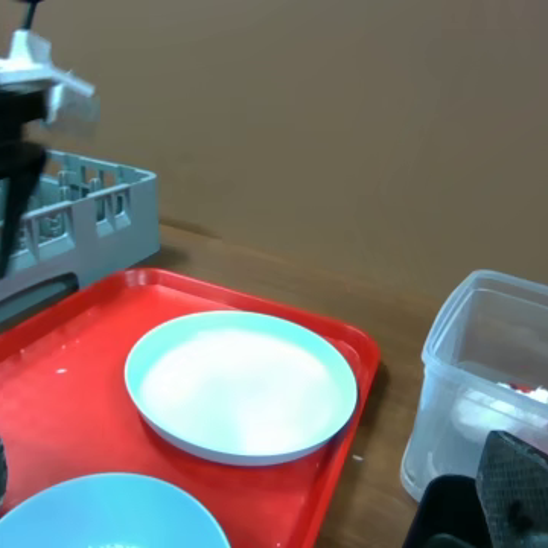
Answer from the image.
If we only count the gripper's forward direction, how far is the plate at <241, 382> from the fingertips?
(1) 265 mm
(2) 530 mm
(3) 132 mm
1
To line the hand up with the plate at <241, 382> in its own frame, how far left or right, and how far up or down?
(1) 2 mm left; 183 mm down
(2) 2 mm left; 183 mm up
1
